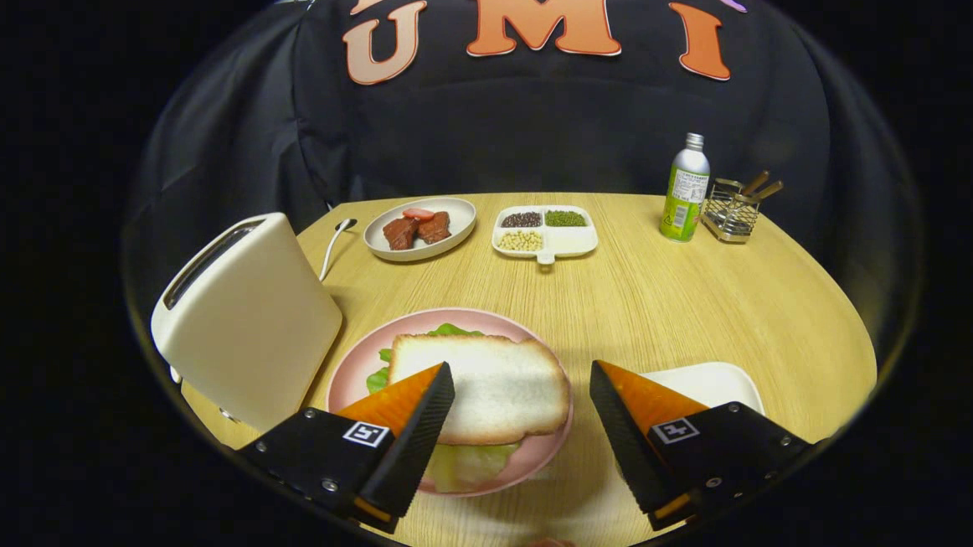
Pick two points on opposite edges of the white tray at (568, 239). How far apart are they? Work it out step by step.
Actual size ≈ 16.9 cm
Edges: (492, 234), (596, 234)
Apparent size = 596 - 492 = 104 px
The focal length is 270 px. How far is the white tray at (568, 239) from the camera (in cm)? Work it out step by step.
Depth = focal length × actual size / apparent size = 270 × 16.9 / 104 = 43.9 cm
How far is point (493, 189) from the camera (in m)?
0.767
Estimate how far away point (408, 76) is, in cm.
56.5
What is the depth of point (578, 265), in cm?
38.4
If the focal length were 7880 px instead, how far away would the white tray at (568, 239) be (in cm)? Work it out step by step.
Depth = focal length × actual size / apparent size = 7880 × 16.9 / 104 = 1280.5 cm
